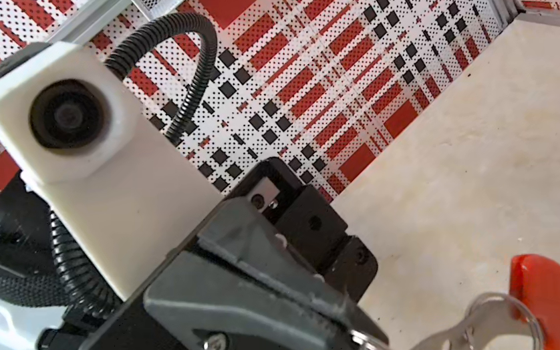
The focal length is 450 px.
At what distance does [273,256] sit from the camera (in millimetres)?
140

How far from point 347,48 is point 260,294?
0.678m

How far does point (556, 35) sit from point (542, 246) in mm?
372

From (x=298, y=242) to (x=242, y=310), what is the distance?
6.6cm

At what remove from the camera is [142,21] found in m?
0.673

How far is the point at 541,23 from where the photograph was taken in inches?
27.27

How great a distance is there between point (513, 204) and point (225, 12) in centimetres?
48.3

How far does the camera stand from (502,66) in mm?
681

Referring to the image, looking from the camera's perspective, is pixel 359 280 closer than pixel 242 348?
No

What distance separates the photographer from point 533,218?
47.6 cm

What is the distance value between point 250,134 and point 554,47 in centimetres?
50.5

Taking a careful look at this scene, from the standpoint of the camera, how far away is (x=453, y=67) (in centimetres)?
81.9

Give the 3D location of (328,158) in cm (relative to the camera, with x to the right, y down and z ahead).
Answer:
(9.4, -2.9, 81.9)

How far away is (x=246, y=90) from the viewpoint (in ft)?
2.426

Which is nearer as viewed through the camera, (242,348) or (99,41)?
(242,348)

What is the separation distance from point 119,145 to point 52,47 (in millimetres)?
34

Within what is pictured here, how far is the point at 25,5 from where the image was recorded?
2.092 ft

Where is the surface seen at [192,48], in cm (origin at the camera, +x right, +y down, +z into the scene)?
(-12.2, -17.7, 70.0)

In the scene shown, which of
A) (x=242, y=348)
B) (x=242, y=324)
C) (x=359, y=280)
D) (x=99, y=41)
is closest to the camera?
(x=242, y=324)

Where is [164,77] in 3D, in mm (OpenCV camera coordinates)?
(-161, -137, 708)

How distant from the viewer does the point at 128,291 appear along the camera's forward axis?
18.2 cm

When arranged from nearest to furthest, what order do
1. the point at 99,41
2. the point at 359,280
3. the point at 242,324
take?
the point at 242,324, the point at 359,280, the point at 99,41
